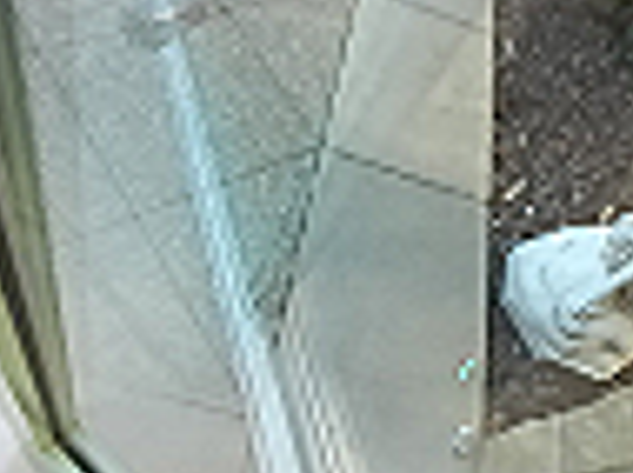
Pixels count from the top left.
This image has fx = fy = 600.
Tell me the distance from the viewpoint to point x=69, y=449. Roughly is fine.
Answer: 4 feet.
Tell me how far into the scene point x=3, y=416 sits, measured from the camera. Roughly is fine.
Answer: 4 feet.
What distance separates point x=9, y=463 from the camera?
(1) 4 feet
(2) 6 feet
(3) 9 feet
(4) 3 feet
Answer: 1
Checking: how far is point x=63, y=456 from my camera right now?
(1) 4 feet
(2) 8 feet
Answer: 1
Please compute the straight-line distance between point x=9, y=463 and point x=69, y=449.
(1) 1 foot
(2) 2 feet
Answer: 1
